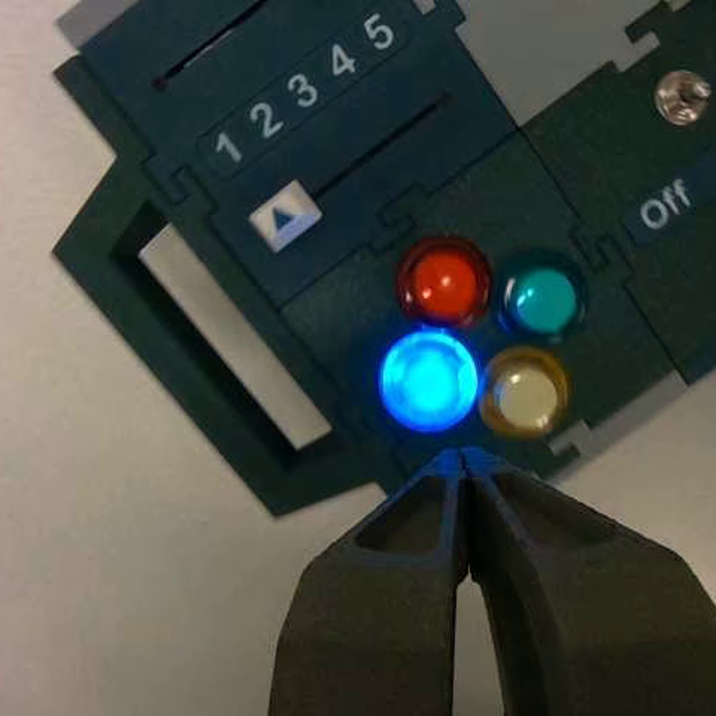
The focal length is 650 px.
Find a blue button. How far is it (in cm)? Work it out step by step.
Position in the image: (428, 381)
Opposite edges: (399, 338), (457, 425)
Size in pixels = sqrt((457 - 399)^2 + (425 - 338)^2) = 105 px
Physical size ≈ 3.5 cm
Distance from the camera = focal length * physical size / size in pixels = 650 * 3.5 / 105 = 21.7 cm
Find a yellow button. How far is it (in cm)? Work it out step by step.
Position in the image: (524, 391)
Opposite edges: (524, 346), (524, 439)
Size in pixels = 439 - 346 = 93 px
Physical size ≈ 3.2 cm
Distance from the camera = focal length * physical size / size in pixels = 650 * 3.2 / 93 = 22.4 cm
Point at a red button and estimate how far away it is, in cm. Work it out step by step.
Position in the image: (445, 285)
Opposite edges: (398, 274), (491, 287)
Size in pixels = sqrt((491 - 398)^2 + (287 - 274)^2) = 94 px
Physical size ≈ 3.1 cm
Distance from the camera = focal length * physical size / size in pixels = 650 * 3.1 / 94 = 21.4 cm
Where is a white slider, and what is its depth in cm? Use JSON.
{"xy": [287, 217], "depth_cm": 19.5}
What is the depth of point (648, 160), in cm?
21.4
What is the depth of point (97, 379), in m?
0.300
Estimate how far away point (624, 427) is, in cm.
23.0
